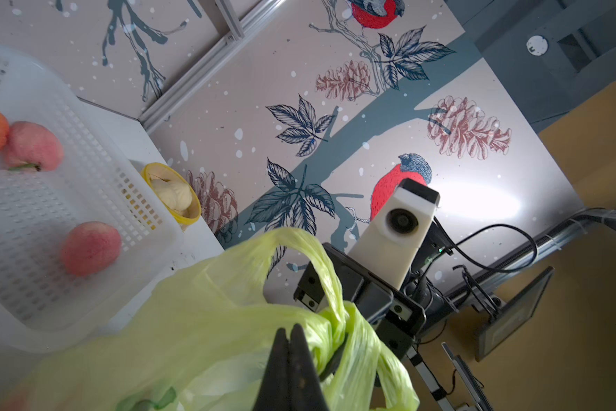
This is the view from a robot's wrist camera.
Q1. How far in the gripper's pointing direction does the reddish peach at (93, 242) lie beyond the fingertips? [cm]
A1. About 19.4 cm.

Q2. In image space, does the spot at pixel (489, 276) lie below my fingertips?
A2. No.

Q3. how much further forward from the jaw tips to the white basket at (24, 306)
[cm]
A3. About 12.3 cm.

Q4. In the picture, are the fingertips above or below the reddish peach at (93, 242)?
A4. Below.

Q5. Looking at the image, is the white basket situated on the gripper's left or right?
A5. Left.

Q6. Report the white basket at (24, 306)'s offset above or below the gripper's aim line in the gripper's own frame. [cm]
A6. 12.6 cm down.

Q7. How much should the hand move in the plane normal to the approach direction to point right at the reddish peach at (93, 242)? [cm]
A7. 25.5 cm to the left, then 9.5 cm down.

